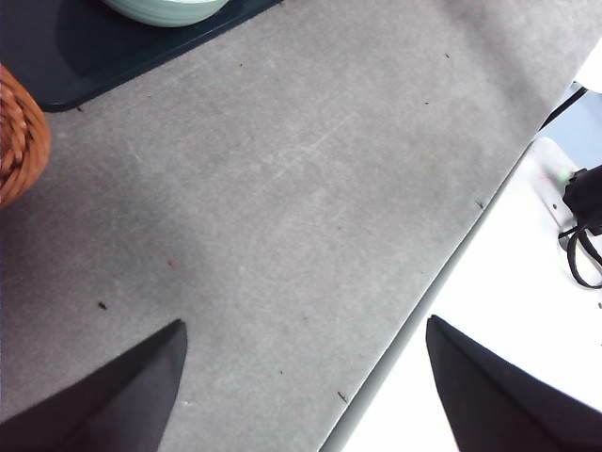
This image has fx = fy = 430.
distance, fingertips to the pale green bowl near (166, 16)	23.3 cm.
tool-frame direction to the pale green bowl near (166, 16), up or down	Up.
